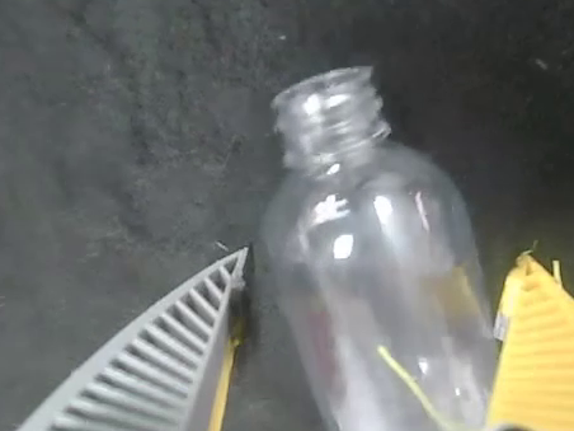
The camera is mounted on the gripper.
distance camera the spot at [174, 360]
(in cm) Number only. 10
How far is the spot at [400, 22] from me, looking through this camera, in cm? Number only. 14
Distance of the spot at [573, 253] from camera < 8cm? True or false? False.
how far away is the spot at [400, 22] from the spot at [573, 253]
(in cm) Number only. 8
Which one is closer up, the spot at [395, 1] or the spot at [200, 230]? spot at [395, 1]
Which is further into the scene, the spot at [120, 397] or the spot at [97, 150]? spot at [97, 150]
How much distance lies between the spot at [97, 150] and the spot at [200, 230], point to point, in cm? Number only. 3
